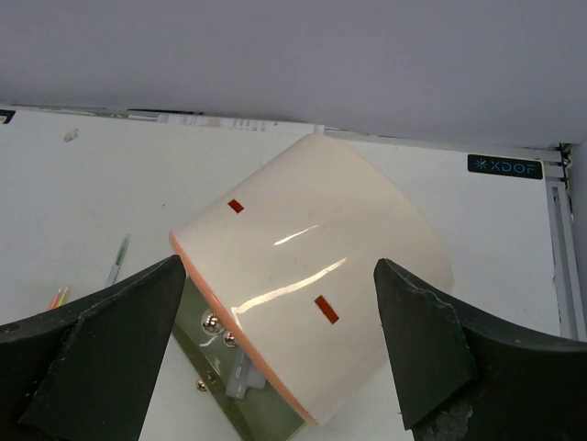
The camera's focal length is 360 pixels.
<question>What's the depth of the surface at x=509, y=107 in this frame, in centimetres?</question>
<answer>53cm</answer>
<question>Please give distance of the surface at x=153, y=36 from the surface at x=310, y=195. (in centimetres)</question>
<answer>43cm</answer>
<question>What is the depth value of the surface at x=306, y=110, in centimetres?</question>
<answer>63cm</answer>
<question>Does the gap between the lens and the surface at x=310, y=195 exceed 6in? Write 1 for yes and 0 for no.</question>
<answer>1</answer>
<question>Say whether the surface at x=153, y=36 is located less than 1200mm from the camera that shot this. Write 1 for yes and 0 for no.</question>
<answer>1</answer>
